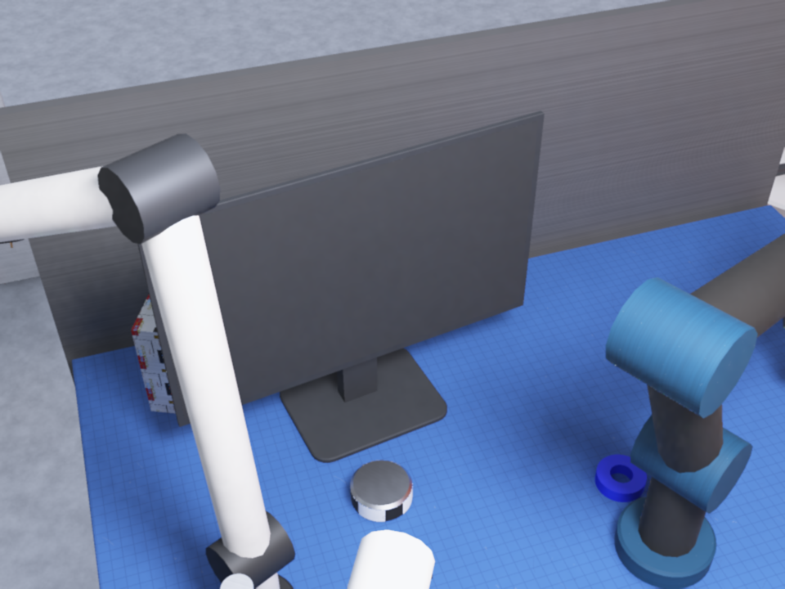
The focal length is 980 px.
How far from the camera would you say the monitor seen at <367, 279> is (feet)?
That's 4.4 feet.
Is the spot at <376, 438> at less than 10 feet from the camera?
yes
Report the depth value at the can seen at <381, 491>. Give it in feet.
About 4.3 feet.
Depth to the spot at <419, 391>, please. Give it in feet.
Close to 4.9 feet.
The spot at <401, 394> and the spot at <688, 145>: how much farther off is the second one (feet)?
About 0.8 feet further away.
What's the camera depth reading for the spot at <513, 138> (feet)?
Depth: 4.3 feet.
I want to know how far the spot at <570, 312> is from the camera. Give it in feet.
Somewhere near 5.4 feet.
